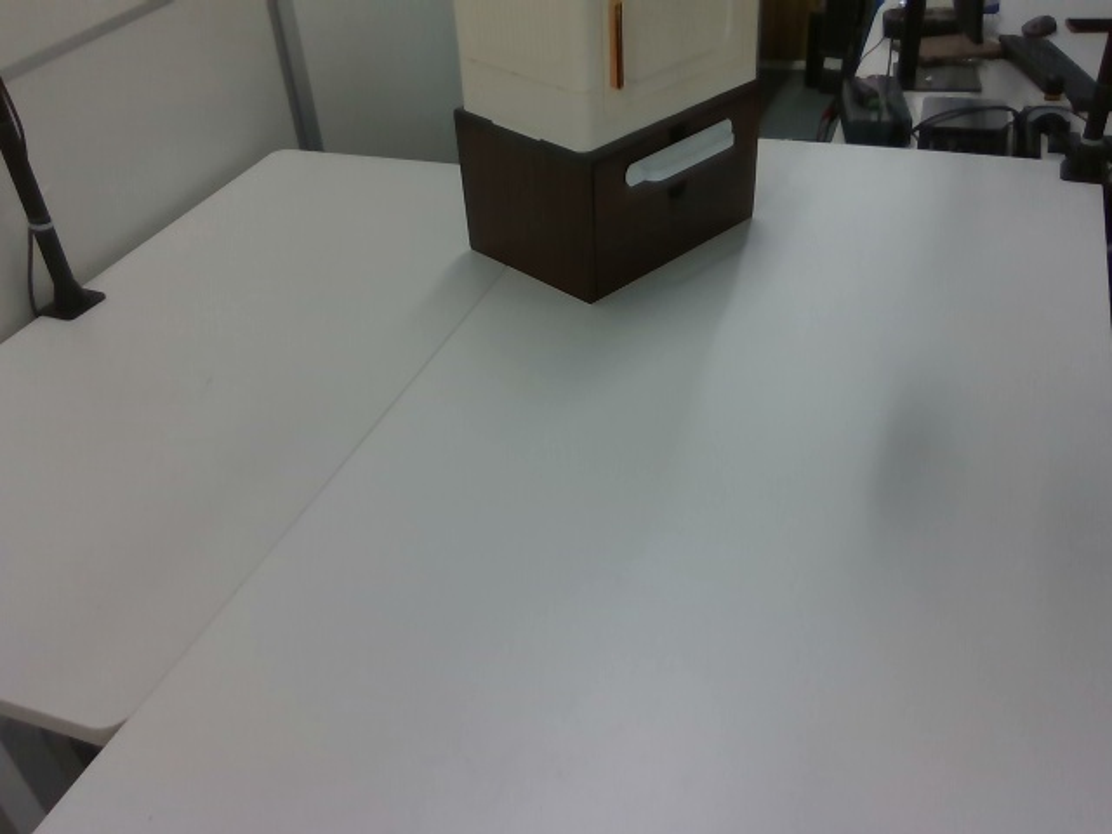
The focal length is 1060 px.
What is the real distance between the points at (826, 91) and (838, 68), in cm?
2.4
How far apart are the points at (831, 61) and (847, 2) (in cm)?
5.8
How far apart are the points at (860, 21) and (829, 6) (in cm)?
4.6
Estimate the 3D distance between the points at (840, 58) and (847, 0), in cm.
5.2
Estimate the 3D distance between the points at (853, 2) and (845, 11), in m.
0.010
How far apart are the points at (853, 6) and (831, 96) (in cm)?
9.2
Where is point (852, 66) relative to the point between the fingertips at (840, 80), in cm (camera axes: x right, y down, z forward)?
2.0, -2.4, 3.0
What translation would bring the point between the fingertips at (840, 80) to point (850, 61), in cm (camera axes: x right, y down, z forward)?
1.8, -2.8, 2.8
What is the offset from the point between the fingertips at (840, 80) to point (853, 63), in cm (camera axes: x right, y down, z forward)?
2.2, -2.6, 2.7
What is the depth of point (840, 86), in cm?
101.1
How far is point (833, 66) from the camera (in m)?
1.002
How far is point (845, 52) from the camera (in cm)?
96.9
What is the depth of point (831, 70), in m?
1.001
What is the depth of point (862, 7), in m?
0.986
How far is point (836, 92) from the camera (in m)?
1.010
